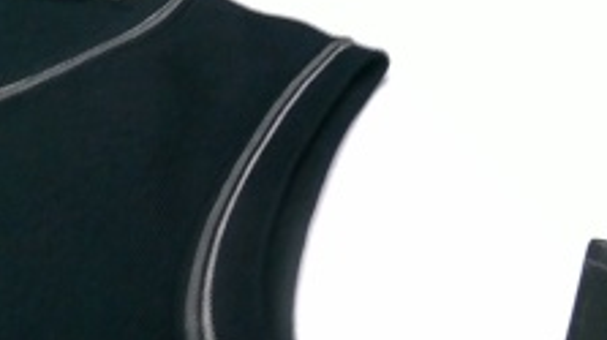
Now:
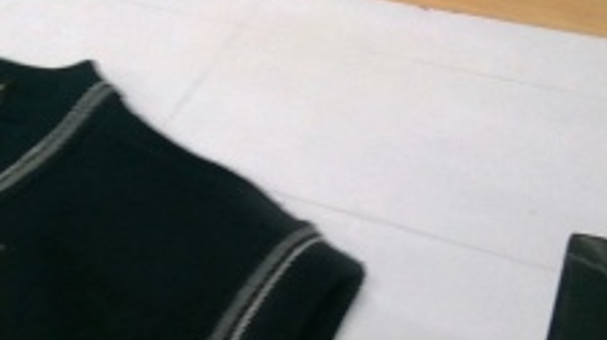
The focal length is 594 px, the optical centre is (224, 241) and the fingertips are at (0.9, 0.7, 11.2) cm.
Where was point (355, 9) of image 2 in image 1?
out of view
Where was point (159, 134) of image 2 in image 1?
[238, 2]
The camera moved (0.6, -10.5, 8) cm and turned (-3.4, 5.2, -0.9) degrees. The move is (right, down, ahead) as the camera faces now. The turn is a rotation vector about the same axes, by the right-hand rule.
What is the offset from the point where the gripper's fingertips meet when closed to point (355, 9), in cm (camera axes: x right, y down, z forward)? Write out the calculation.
Same point in image 1: out of view, so can't triangulate
Depth: about 29.5 cm
Right of the camera = (x - centre x) * depth / focal length = (355 - 224) * 29.5 / 594 = 6.5 cm
Down from the camera = (y - centre y) * depth / focal length = (9 - 241) * 29.5 / 594 = -11.5 cm
Offset = (right, down, depth) - fingertips = (6.5, -11.5, 29.5) - (0.9, 0.7, 11.2) = (5.6, -12.2, 18.3) cm
Would closing now pinch that exact spot? no
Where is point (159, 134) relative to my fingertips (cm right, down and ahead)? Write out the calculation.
Same point in image 1: (238, 2)
Lens distortion: small
With the camera's turn undone = (238, 2) rotated by (3.4, -5.2, 0.9) degrees = (188, -41)
Parallax in y = -41 - 134 = -175 px
Pixels from centre = -41 - 241 = -282 px
Depth = (focal length * move down - pixels from centre * move ahead) / parallax = (594 * (-10.5) - (-282) * 8) / (-175) = (-6237 - (-2256)) / (-175) = -3981 / (-175) = 22.7 cm
Right of the camera = (x - centre x) * depth / focal length = (159 - 224) * 22.7 / 594 = -2.5 cm
Down from the camera = (y - centre y) * depth / focal length = (134 - 241) * 22.7 / 594 = -4.1 cm
Offset = (right, down, depth) - fingertips = (-2.5, -4.1, 22.7) - (0.9, 0.7, 11.2) = (-3.4, -4.8, 11.5) cm
Would closing now pinch that exact spot? no
